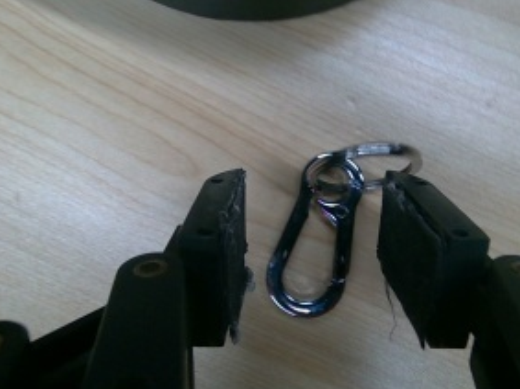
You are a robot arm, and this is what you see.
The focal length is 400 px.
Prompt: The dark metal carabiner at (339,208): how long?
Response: 5.0 cm

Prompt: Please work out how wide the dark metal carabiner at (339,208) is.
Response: 2.0 cm

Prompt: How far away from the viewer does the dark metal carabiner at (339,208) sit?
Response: 12.0 cm

